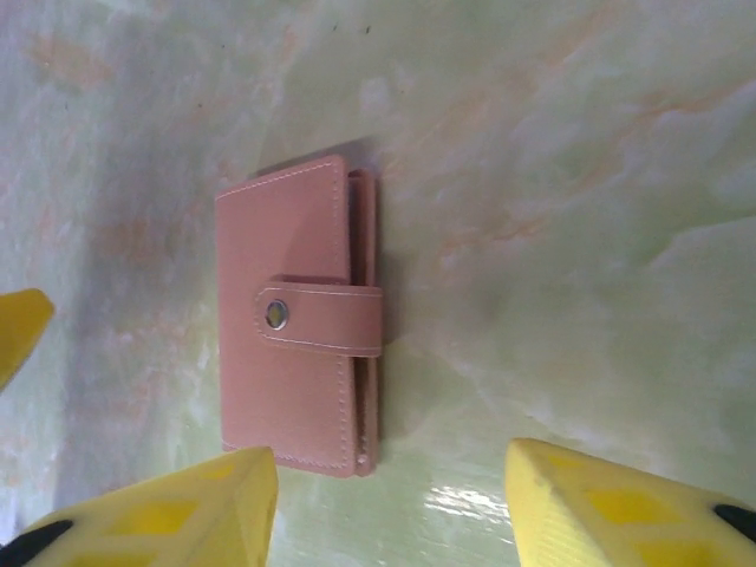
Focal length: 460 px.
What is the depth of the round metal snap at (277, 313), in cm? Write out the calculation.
Real size ≈ 1.0 cm
Edge pixels: (277, 300), (277, 330)
Apparent size = 330 - 300 = 30 px
Distance from the camera = focal length · real size / apparent size = 460 · 1.0 / 30 = 15.3 cm
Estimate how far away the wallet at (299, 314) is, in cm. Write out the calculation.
Real size ≈ 10.4 cm
Edge pixels: (296, 166), (304, 469)
Apparent size = √((304 - 296)² + (469 - 166)²) = 303 px
Distance from the camera = focal length · real size / apparent size = 460 · 10.4 / 303 = 15.8 cm
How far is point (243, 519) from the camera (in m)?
0.075
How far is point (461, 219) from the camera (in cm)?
14.0
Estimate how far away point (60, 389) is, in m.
0.337
